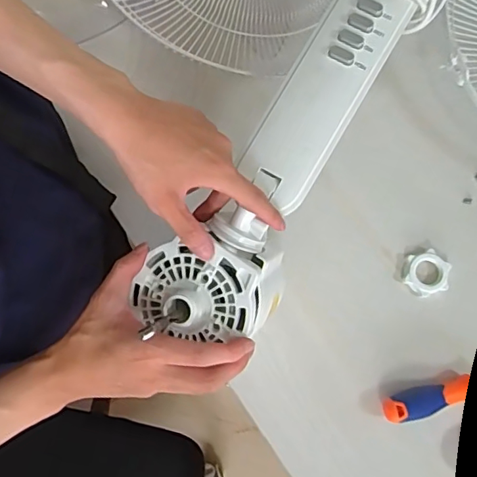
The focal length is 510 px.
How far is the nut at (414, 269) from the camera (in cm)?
59.8
